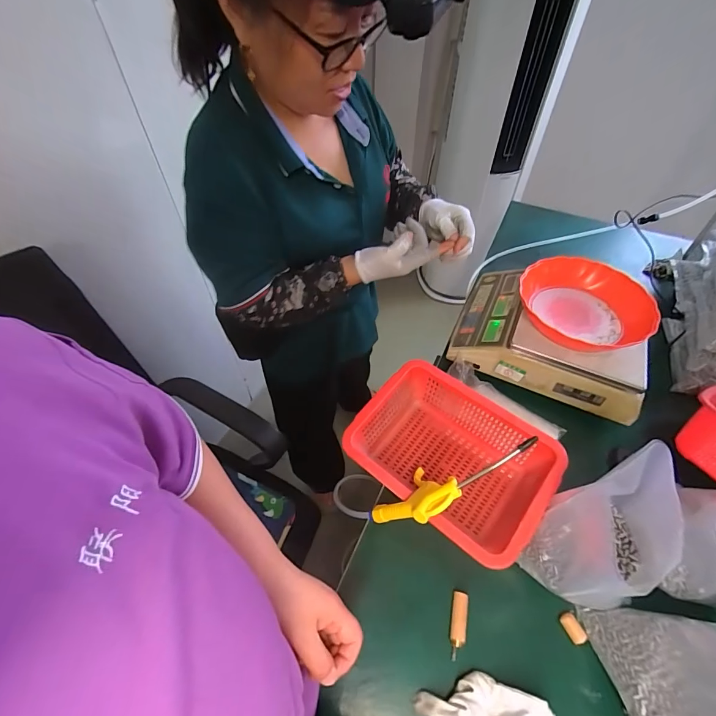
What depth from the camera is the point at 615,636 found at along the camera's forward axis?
1.396 ft

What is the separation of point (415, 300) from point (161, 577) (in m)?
1.90

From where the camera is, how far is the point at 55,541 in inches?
6.32

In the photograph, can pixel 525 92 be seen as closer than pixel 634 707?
No

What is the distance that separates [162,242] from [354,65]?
925mm

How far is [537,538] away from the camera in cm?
45.7

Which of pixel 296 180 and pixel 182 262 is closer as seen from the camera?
pixel 296 180

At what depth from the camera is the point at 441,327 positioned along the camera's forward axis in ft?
6.58

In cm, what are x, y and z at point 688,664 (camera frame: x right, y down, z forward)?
(34.2, 31.7, 38.6)

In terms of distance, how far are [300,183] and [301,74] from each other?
0.12 metres

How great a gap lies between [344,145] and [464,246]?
0.804 feet

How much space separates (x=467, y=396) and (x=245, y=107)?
512mm

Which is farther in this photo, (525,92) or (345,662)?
(525,92)

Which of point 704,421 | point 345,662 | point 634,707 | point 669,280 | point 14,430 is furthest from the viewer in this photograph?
point 669,280

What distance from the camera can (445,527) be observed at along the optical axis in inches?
18.32

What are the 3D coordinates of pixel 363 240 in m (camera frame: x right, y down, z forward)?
(0.010, -0.192, 0.611)

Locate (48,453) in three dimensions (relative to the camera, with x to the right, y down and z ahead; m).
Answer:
(-0.146, 0.045, 0.176)

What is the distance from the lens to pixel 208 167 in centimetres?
52.4

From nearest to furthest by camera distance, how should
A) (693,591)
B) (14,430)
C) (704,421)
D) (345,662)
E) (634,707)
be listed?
(14,430) < (345,662) < (634,707) < (693,591) < (704,421)

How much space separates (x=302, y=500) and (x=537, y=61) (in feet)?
4.75

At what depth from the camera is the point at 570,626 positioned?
1.498ft

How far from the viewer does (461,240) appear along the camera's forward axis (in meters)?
0.55

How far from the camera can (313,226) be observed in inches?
22.23
